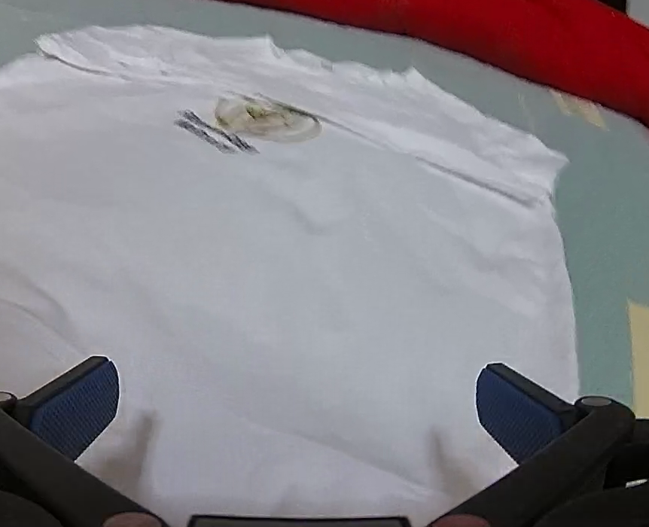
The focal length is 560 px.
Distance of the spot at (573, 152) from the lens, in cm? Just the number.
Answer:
54.8
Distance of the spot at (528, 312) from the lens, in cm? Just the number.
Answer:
28.5
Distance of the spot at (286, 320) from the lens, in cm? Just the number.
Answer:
24.5
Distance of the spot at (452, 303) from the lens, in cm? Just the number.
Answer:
27.9
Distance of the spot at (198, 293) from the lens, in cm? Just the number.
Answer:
24.6
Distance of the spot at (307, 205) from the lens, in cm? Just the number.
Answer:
32.3
